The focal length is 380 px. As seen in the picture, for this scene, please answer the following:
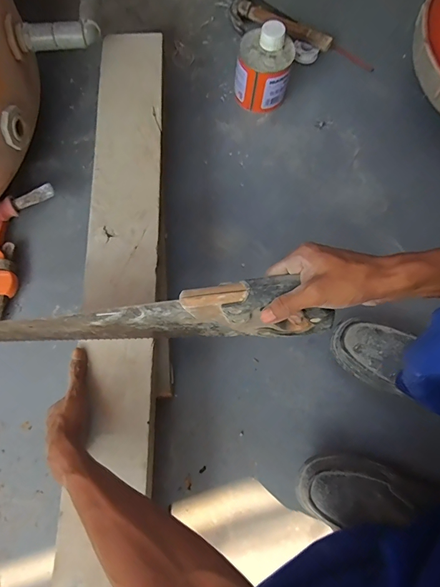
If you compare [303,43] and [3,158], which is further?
[303,43]

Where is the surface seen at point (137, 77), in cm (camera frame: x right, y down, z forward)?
(-13.2, -34.1, 62.5)

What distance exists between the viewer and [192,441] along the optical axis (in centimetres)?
53.7

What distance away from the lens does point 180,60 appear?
2.581 ft

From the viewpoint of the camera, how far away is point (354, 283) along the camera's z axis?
0.329 meters

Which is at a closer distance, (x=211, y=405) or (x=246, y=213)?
(x=211, y=405)

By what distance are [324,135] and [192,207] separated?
29.6 cm

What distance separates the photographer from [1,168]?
57.4 cm

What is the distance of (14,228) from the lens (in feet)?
2.118

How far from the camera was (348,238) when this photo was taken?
26.69 inches

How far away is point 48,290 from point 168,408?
0.285m

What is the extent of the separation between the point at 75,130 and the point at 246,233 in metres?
0.384

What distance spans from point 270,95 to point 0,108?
17.68 inches

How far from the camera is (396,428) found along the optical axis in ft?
1.794

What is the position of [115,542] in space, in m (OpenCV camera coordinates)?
(-0.081, 0.193, 0.273)

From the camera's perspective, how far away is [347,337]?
1.846 feet

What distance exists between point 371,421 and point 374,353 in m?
0.103

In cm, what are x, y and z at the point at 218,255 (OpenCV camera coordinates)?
(-0.3, -6.4, 66.1)

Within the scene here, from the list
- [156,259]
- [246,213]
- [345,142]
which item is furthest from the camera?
[345,142]

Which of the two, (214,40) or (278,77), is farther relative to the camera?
(214,40)

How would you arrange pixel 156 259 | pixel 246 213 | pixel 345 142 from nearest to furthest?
pixel 156 259 → pixel 246 213 → pixel 345 142

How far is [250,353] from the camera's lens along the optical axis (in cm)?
59.0

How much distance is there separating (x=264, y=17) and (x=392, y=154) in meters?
0.388
